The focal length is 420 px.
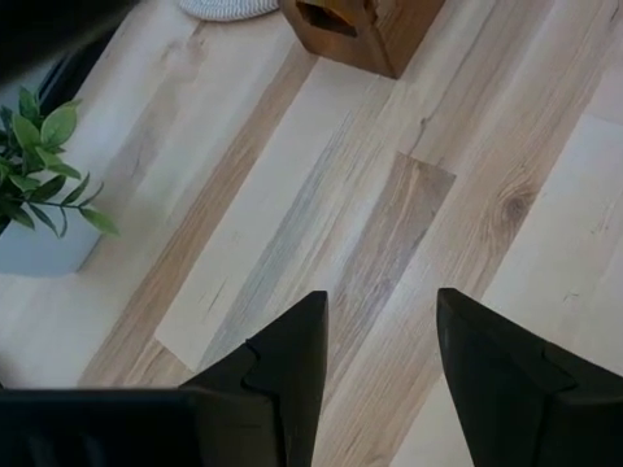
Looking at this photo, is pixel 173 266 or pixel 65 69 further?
pixel 65 69

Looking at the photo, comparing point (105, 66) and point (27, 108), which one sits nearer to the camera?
point (27, 108)

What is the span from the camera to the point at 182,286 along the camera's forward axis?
0.297 meters

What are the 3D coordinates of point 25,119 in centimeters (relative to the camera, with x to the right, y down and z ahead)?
(-16.7, -6.7, 26.0)

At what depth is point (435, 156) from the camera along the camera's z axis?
24.5 cm

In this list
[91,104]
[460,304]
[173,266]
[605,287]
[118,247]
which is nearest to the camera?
[460,304]

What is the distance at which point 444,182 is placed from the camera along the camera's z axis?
0.783 ft

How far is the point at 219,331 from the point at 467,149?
0.622 feet

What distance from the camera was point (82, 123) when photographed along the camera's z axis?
0.392m

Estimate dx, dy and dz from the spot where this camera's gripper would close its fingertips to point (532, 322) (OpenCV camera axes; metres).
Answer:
(0.091, 0.024, 0.092)

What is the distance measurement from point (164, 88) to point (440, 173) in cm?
24.6

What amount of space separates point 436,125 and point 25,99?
257mm

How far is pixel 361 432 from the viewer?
0.725 ft

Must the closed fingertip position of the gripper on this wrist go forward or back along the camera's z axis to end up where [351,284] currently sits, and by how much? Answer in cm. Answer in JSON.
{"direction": "forward", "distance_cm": 13.8}

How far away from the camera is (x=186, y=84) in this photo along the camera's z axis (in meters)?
0.350

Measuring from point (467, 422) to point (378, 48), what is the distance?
8.76 inches

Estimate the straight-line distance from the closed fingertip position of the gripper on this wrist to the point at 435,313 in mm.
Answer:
125

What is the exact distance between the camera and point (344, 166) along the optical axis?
0.269 meters

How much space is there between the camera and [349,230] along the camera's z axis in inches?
10.06

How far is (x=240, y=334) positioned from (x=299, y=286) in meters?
0.049

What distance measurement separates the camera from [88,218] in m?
0.285

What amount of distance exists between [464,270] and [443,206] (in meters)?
0.038

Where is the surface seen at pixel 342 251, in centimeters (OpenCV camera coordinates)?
(1.9, 1.1, 25.4)

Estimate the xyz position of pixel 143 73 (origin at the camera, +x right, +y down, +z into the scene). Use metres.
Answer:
(-0.145, -0.139, 0.377)

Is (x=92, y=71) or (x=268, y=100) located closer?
(x=268, y=100)

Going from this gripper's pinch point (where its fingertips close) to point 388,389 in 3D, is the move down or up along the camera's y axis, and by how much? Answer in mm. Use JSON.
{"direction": "down", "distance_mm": 63}

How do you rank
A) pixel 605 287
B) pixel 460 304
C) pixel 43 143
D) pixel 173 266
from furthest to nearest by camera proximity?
pixel 173 266 → pixel 43 143 → pixel 605 287 → pixel 460 304
